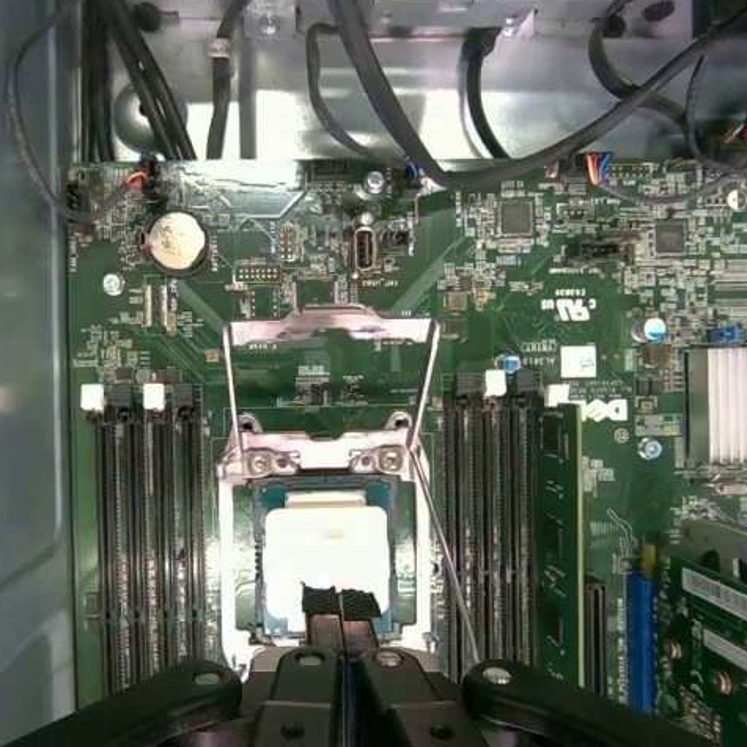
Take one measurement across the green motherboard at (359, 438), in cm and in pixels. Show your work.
Actual size: about 23.2 cm
Opposite edges: (70, 435), (717, 443)
Size in pixels = sqrt((717 - 70)^2 + (443 - 435)^2) = 647 px
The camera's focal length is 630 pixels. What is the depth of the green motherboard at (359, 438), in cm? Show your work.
Depth = focal length * actual size / size in pixels = 630 * 23.2 / 647 = 22.6 cm
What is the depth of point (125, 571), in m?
0.224
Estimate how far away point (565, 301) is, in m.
0.230
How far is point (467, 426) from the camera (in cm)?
22.7
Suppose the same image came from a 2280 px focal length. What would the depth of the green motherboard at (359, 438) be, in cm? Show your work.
Depth = focal length * actual size / size in pixels = 2280 * 23.2 / 647 = 81.8 cm
